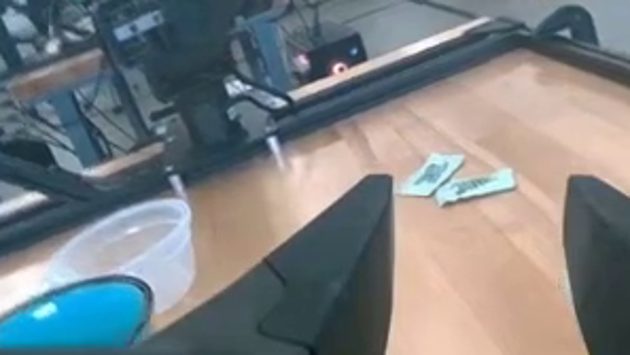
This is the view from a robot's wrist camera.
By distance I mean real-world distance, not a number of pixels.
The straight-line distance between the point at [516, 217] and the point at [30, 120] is 76 in.
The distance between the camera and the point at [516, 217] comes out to 18 in.
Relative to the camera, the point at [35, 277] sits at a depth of 27 in.
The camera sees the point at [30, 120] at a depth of 84 in.
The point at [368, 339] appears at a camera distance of 3 in.
